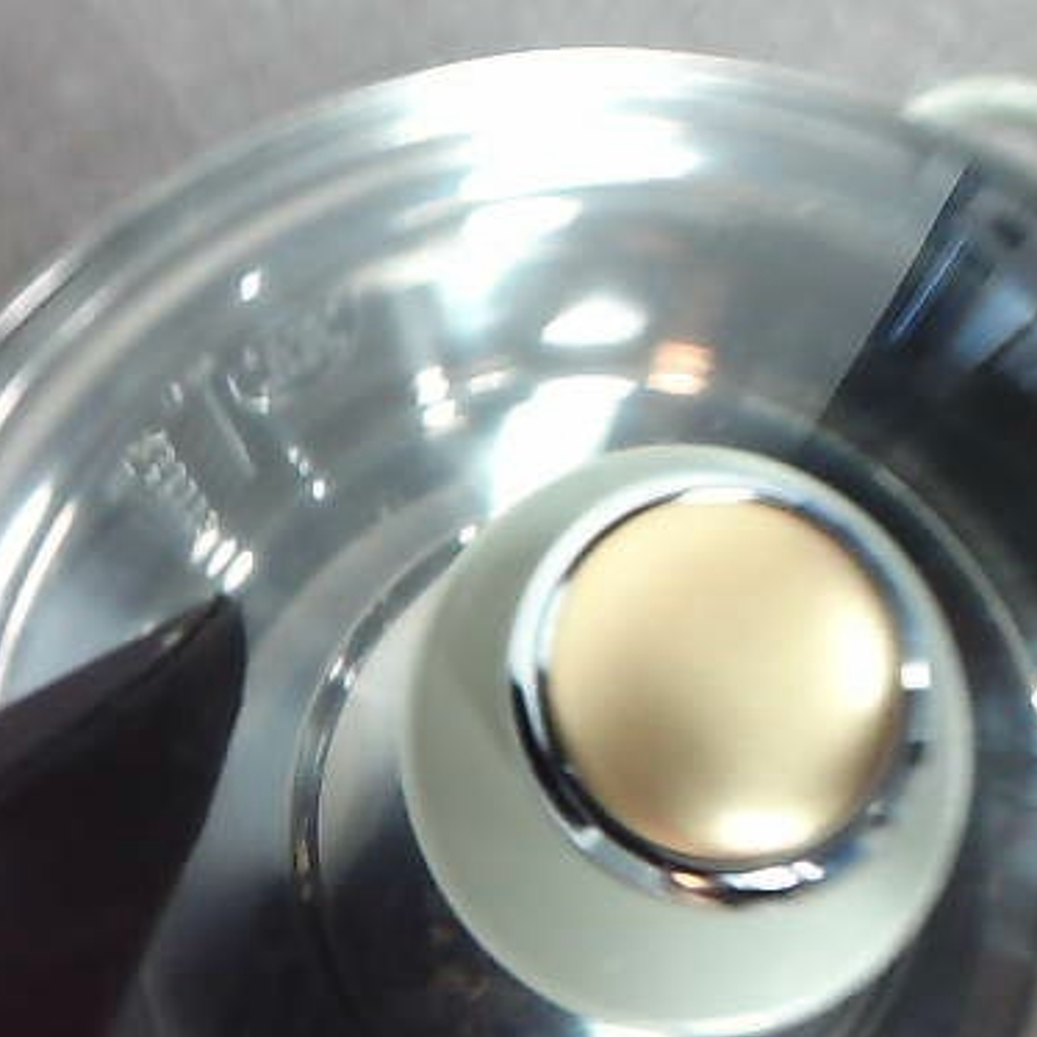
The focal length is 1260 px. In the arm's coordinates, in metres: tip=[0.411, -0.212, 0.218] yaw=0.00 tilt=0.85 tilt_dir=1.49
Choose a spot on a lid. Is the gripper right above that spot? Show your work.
Lid: pixel (547, 375)
Spot straight below the gripper: (665, 643)
Offset right in the picture: about -0.017 m
Offset up in the picture: about 0.085 m
Picture right, in the arm's axes = (cos(yaw), sin(yaw)) = (cos(0.00), sin(0.00)) = (1.000, 0.000)
Picture up, in the arm's axes = (-sin(yaw), cos(yaw)) = (0.000, 1.000)
Move = offset right * picture right + offset up * picture up = -0.017 * (1.000, 0.000) + 0.085 * (0.000, 1.000) = (-0.017, 0.085) m
New position = tip + move = (0.411, -0.212) + (-0.017, 0.085) = (0.394, -0.127) m
Length of the move = sqrt((-0.017)^2 + 0.085^2) = 0.087 m
Lined up (within 0.02 m)? 0.087 >= 0.02, so no
